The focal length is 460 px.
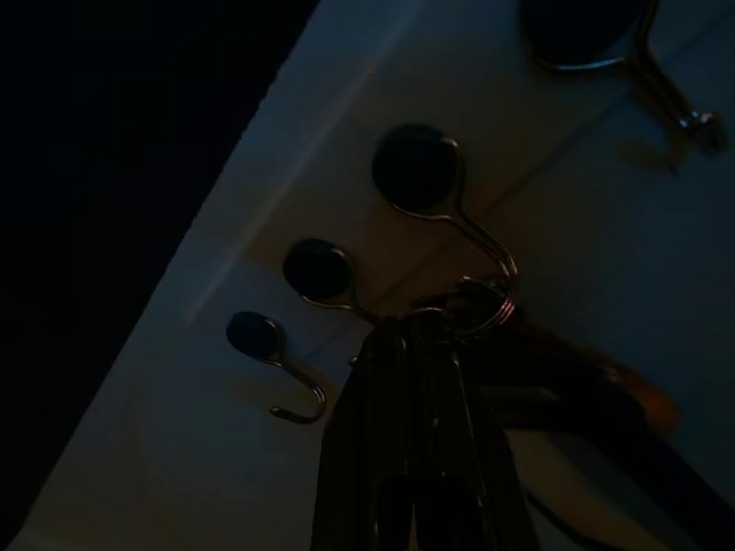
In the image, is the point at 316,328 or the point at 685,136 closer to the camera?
the point at 685,136

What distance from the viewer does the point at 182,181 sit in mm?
128

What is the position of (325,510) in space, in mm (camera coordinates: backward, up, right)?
(-64, -33, -6)

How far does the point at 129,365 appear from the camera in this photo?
0.589ft

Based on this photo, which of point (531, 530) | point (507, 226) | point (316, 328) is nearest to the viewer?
point (531, 530)

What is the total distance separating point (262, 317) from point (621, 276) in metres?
0.101

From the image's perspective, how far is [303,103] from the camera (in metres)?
0.104

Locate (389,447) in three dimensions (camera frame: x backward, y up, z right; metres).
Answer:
(-0.069, -0.026, 0.003)

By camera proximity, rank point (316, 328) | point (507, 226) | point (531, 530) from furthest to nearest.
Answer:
1. point (316, 328)
2. point (507, 226)
3. point (531, 530)

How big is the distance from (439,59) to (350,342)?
84mm

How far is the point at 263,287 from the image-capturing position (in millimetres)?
139

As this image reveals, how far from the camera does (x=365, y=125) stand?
101 mm

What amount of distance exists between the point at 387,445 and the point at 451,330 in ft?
0.139

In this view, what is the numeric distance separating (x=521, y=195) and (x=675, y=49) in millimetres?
36

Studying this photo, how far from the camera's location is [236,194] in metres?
0.124

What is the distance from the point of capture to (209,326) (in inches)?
6.10

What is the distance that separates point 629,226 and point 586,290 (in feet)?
0.057

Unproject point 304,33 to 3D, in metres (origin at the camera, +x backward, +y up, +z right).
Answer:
(-0.096, 0.051, -0.013)

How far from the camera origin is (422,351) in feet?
0.296

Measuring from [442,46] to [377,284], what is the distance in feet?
0.199

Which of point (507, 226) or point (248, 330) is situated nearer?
point (507, 226)

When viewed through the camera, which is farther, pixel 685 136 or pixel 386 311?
pixel 386 311

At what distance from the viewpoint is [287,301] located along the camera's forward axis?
5.46 inches
